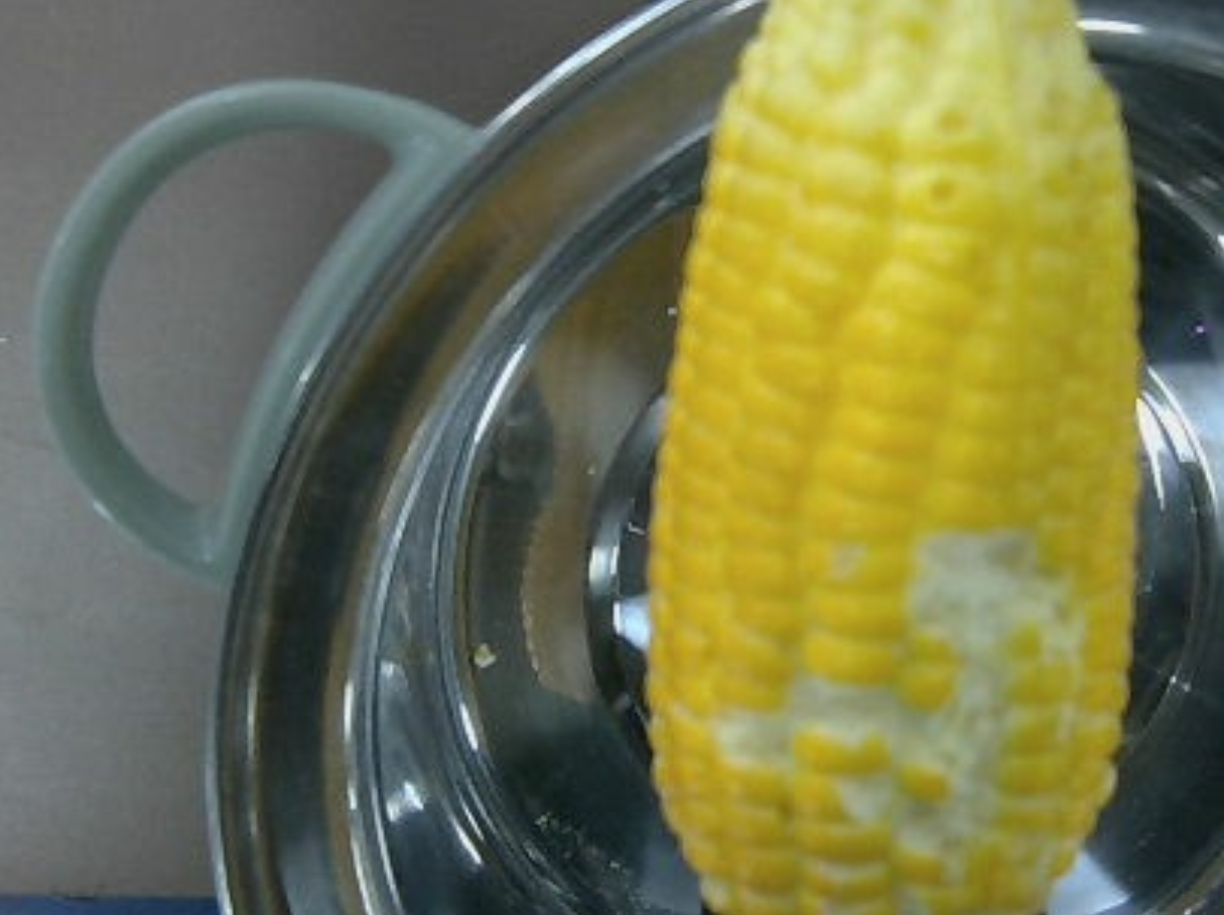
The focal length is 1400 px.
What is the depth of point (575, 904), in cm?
27.1
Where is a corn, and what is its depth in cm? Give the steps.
Pixel: (899, 502)
Endpoints: (667, 441), (1132, 456)
Size in the image = √((1132 - 667)² + (456 - 441)²) = 465 px
True size ≈ 4.6 cm
Depth = focal length × true size / size in the image = 1400 × 4.6 / 465 = 13.8 cm
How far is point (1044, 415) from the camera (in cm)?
13.0
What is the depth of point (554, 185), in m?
0.19
